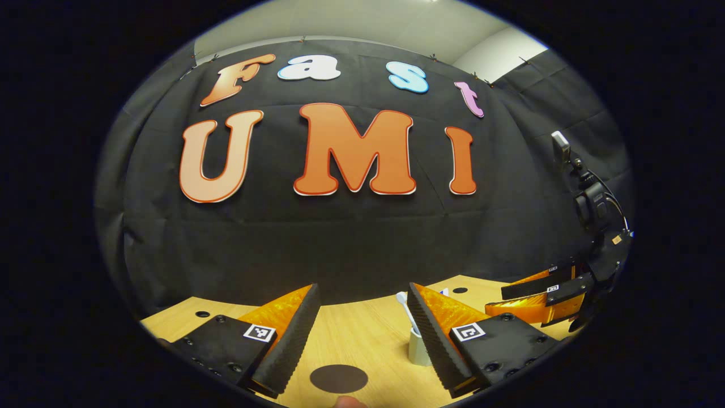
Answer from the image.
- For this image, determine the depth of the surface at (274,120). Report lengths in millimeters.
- 444 millimeters
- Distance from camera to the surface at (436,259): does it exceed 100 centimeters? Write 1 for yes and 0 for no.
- 0
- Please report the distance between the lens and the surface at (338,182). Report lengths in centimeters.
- 50.2 centimeters
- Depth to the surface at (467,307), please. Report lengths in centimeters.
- 8.7 centimeters
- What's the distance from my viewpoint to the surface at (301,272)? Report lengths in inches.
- 18.8 inches
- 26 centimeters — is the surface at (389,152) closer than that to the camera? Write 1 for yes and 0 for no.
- 0
